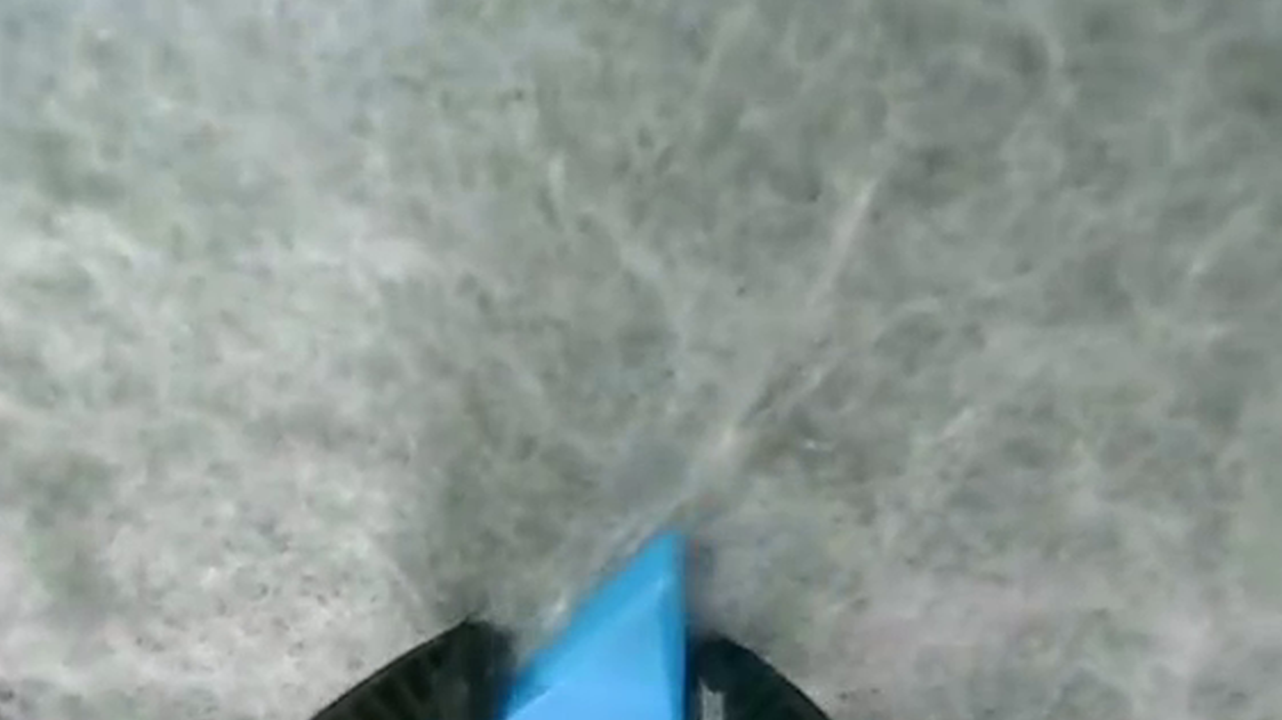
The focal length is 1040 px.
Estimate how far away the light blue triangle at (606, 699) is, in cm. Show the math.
True size ≈ 2.2 cm
Opposite edges: (508, 699), (695, 699)
Size in pixels = 695 - 508 = 187 px
Distance = focal length * true size / size in pixels = 1040 * 2.2 / 187 = 12.2 cm
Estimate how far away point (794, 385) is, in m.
0.104
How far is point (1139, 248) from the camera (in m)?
0.096
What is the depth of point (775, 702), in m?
0.111
